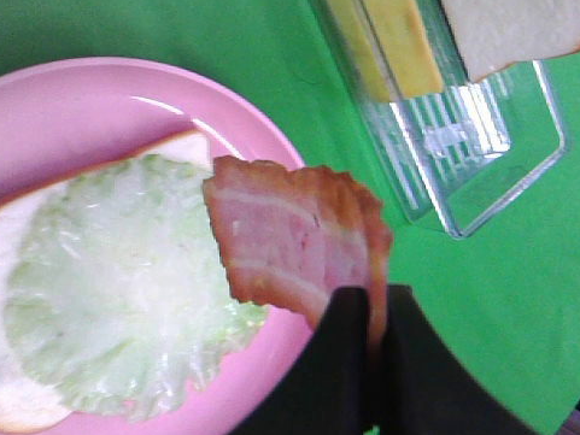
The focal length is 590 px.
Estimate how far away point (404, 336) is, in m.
0.10
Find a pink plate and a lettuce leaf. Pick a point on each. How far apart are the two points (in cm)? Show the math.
Pink plate: at (106, 90), depth ≈ 28.0 cm
Lettuce leaf: at (116, 270), depth ≈ 26.5 cm
Difference in the image plane ≈ 8.2 cm
Depth difference = 28.0 − 26.5 = 1.5 cm
Straight-line distance = √(difference in the image plane² + depth difference²) = √(8.2² + 1.5²) = 8.3 cm
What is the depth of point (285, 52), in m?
0.36
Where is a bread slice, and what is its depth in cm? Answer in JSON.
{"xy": [9, 260], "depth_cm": 24.4}
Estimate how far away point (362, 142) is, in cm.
39.1
